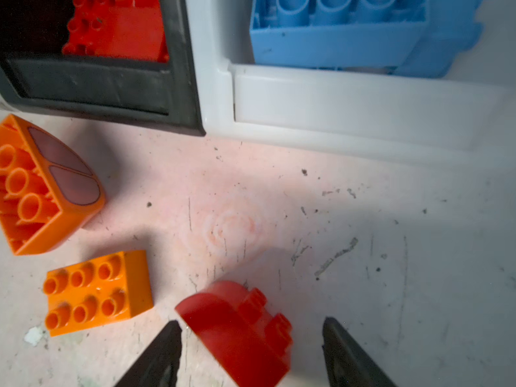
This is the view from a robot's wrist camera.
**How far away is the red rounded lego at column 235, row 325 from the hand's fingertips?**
about 0.4 in

